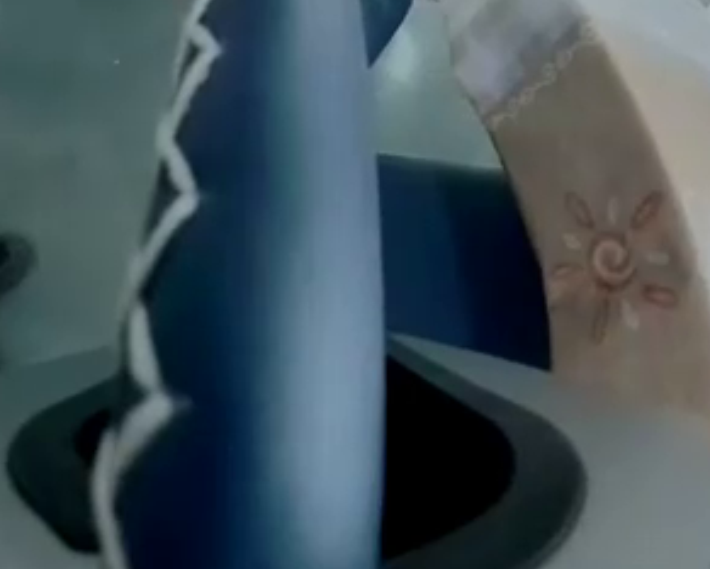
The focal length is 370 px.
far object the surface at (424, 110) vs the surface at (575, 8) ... The surface at (424, 110)
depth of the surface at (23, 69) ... 676 mm
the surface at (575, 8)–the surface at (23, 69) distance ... 1288 mm
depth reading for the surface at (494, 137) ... 351 mm
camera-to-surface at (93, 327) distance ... 721 mm
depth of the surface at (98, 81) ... 764 mm
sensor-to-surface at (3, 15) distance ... 642 mm
